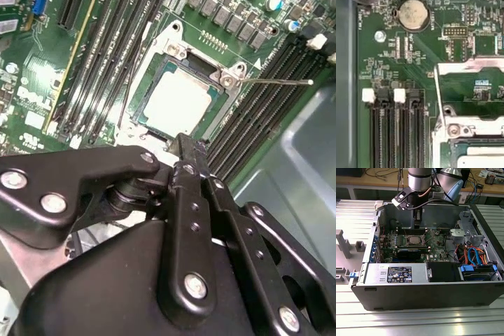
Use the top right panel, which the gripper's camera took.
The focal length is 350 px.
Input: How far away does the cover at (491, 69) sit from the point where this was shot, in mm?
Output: 231 mm
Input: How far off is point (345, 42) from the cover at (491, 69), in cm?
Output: 9.8 cm
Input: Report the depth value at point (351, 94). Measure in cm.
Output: 24.1 cm
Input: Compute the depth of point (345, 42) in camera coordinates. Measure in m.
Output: 0.236 m
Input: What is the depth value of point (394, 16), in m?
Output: 0.237 m
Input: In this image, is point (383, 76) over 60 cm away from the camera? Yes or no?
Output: No
